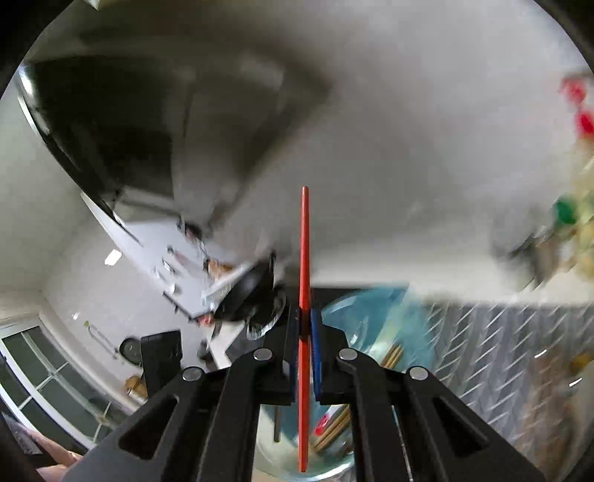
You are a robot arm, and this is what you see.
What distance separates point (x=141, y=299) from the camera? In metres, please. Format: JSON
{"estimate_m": 2.018}

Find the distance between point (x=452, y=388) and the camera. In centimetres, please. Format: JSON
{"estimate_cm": 23.0}

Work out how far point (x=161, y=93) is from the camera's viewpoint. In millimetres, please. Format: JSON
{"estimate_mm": 254}

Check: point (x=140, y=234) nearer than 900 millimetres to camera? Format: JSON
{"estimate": false}

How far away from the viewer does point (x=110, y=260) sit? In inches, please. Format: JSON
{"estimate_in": 79.1}

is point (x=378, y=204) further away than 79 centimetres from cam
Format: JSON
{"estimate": false}

